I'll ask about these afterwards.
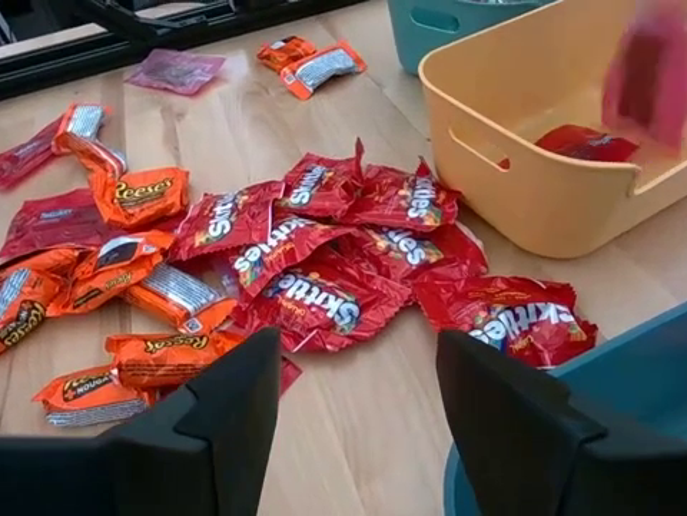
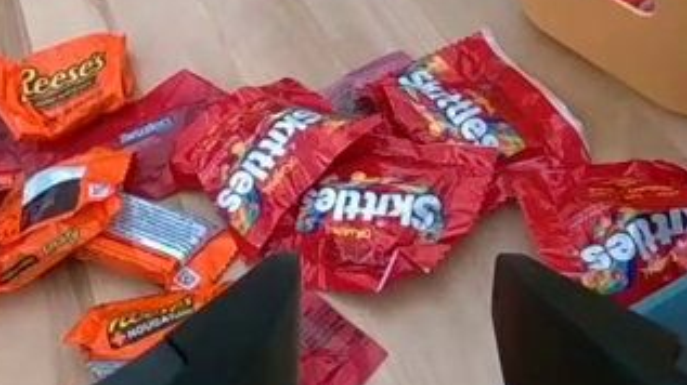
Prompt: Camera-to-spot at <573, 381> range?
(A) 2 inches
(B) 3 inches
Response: B

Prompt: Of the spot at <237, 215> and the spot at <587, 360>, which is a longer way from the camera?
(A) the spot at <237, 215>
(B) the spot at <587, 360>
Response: A

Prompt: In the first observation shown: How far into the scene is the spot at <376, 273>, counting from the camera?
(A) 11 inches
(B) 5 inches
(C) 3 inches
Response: A

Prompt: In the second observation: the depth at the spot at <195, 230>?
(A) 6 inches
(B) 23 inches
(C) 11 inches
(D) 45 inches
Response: C

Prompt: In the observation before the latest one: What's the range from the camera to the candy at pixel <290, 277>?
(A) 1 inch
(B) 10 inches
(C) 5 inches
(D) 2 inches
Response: B

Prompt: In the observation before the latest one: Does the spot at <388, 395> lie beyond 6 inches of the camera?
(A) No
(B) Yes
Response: B

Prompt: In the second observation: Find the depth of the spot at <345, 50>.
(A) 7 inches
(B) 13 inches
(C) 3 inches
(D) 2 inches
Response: B

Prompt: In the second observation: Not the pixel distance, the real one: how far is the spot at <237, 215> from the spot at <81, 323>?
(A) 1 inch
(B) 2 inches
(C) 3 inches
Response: C

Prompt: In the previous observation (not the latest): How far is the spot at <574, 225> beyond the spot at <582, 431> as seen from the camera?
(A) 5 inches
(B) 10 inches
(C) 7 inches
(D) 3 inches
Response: C

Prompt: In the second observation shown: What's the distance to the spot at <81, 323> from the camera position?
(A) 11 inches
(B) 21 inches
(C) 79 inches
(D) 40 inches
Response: A

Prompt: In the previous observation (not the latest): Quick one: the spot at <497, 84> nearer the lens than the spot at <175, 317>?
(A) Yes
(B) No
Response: B

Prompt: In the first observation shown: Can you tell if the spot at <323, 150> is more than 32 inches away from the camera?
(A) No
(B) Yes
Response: A

